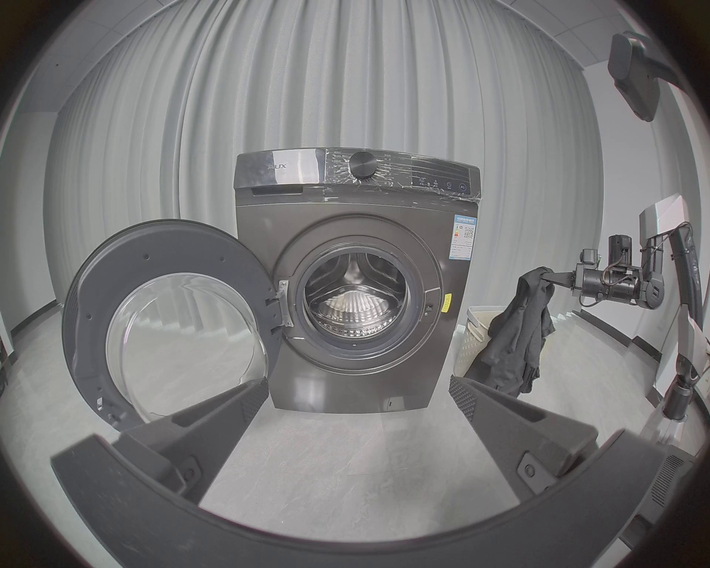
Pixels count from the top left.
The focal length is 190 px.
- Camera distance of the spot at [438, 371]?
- 58.9 cm
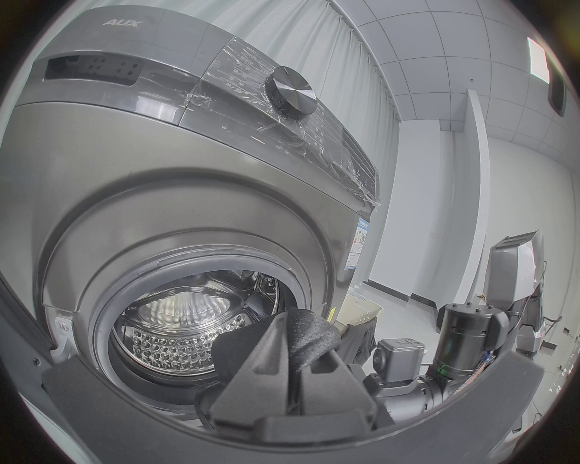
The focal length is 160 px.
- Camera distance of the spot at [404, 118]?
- 191.2 cm
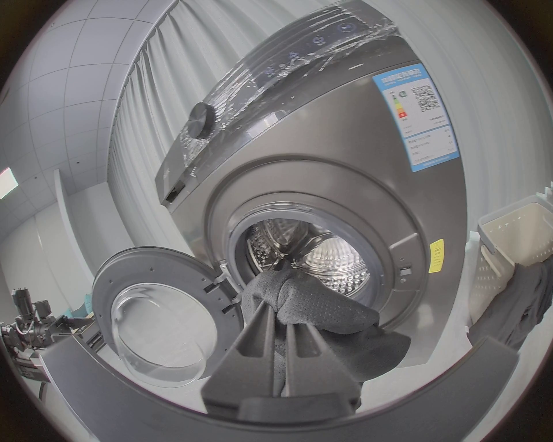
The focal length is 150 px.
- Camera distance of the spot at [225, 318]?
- 35.3 cm
